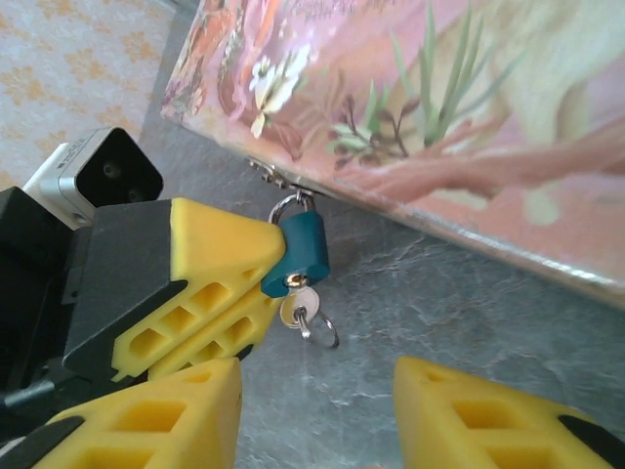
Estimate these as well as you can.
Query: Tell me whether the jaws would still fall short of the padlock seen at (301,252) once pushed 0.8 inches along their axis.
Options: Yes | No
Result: Yes
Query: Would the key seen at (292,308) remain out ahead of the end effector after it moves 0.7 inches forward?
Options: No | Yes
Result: Yes
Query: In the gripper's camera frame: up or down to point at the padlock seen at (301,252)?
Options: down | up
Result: up
